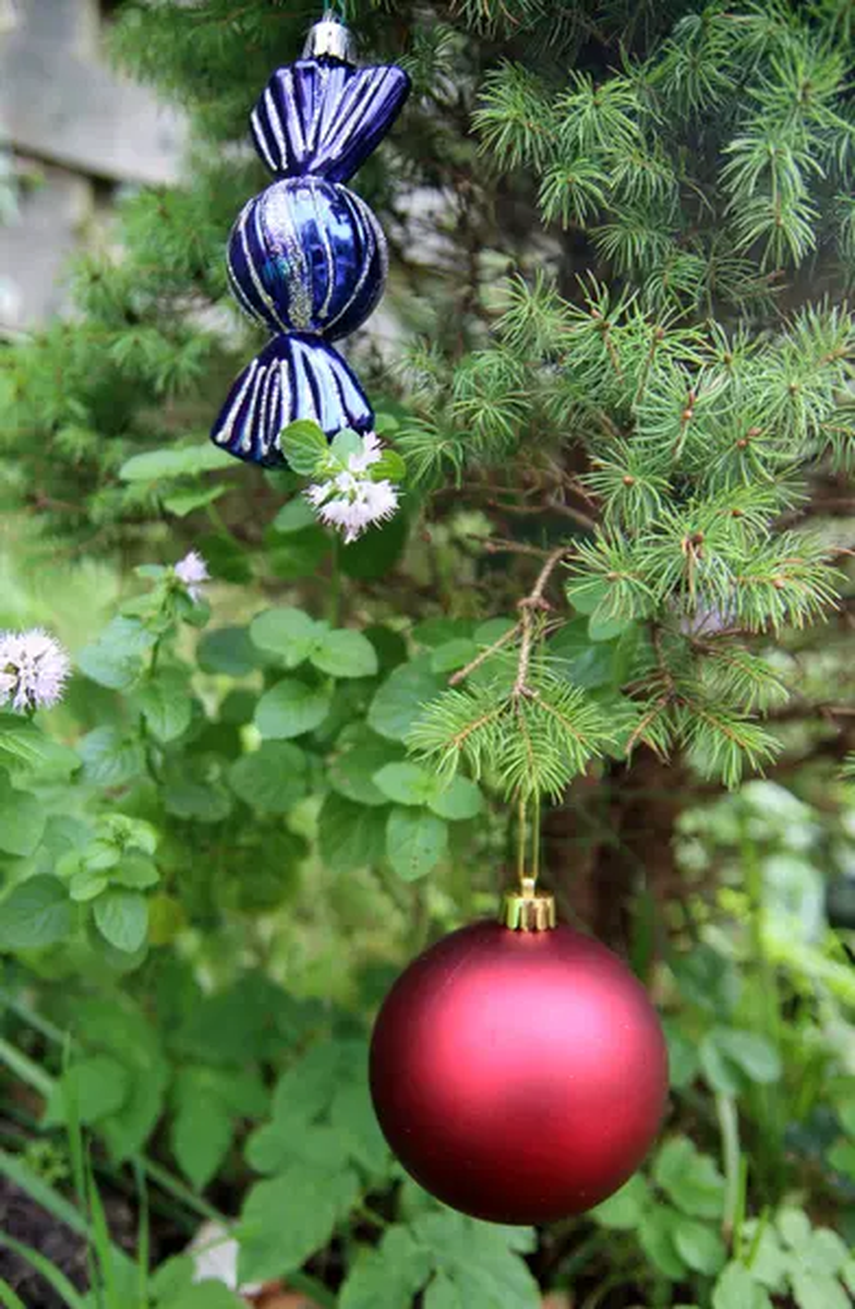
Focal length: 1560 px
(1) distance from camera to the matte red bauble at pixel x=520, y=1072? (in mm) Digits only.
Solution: 356
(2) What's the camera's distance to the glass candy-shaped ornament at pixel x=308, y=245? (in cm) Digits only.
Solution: 37.2
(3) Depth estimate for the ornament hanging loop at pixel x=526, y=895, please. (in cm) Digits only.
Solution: 38.1
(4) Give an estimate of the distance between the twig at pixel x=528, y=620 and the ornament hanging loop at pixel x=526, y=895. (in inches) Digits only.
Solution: 2.8
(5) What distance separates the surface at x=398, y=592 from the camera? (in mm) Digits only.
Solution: 502
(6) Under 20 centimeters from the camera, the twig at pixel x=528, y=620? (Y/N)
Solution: N
